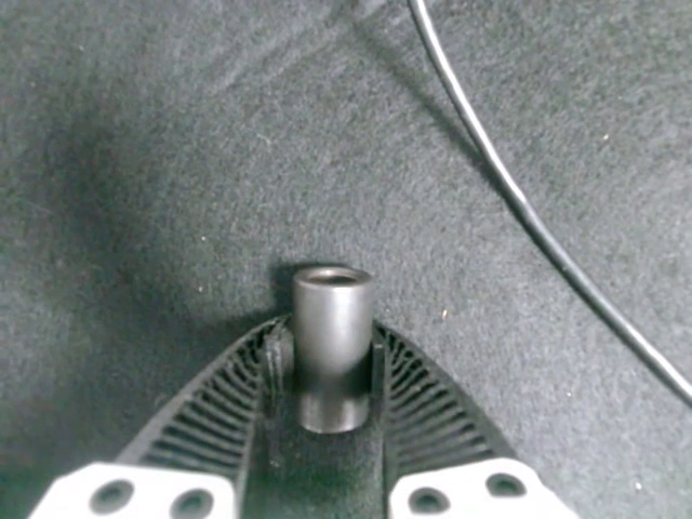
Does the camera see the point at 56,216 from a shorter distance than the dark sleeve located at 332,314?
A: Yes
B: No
B
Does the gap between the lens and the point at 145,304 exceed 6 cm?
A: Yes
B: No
A
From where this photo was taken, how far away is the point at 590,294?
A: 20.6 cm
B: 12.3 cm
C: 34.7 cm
B
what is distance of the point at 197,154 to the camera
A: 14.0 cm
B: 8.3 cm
A
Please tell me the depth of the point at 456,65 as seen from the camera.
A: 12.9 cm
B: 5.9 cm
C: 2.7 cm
A
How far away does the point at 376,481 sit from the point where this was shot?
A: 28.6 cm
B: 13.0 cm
B
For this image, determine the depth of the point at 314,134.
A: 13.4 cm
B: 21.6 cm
A
